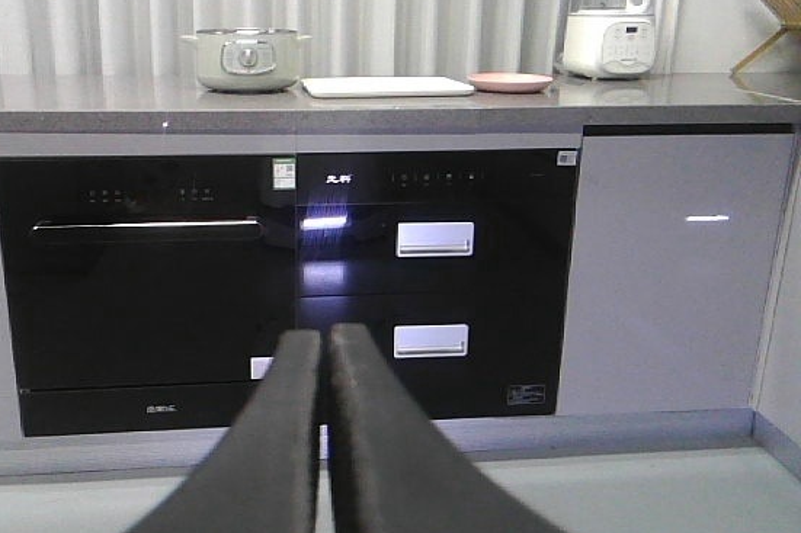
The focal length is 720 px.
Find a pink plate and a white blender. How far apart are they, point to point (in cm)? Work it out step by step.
Pink plate: pixel (515, 83), depth ≈ 162.3 cm
White blender: pixel (612, 18), depth ≈ 183.7 cm
Offset across the image ≈ 36.3 cm
Depth offset = 183.7 − 162.3 = 21.4 cm
Distance = √(offset across the image² + depth offset²) = √(36.3² + 21.4²) = 42.1 cm
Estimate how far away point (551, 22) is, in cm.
205.7
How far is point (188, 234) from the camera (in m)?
1.452
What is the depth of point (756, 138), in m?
1.499
